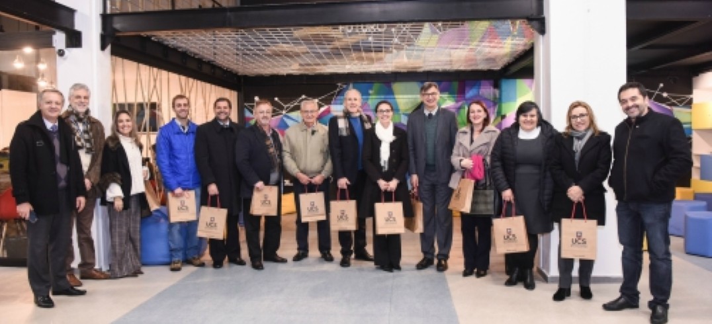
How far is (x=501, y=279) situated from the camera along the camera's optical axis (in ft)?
14.7

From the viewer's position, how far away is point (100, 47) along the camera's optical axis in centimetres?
493

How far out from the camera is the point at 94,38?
4867mm

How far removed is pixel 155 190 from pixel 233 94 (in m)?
3.67

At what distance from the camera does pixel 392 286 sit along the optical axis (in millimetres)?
4266

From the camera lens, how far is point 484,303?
12.5 feet

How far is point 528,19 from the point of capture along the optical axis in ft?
14.7

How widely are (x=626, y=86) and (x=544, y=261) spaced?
168cm

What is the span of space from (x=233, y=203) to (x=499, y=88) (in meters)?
5.84

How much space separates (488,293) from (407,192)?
1.11m

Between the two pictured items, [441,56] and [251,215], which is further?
[441,56]

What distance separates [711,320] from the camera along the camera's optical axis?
3451 mm

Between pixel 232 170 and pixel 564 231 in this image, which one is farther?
pixel 232 170

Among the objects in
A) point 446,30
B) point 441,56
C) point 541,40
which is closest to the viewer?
point 541,40

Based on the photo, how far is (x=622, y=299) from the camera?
12.0 ft

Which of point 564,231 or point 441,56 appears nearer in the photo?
point 564,231

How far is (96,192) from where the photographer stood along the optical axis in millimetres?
4488

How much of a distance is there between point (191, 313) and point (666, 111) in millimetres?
8284

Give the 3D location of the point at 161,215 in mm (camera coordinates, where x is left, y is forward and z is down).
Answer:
(1904, 5258, 527)

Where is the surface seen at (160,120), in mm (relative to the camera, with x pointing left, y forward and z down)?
(2546, 7008, -547)

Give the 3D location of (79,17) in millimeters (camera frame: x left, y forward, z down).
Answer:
(2511, 4879, -1311)

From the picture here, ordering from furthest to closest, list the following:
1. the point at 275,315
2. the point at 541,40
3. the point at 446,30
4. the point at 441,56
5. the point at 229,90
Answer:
the point at 229,90 > the point at 441,56 > the point at 446,30 > the point at 541,40 > the point at 275,315

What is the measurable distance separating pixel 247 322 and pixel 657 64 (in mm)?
7735
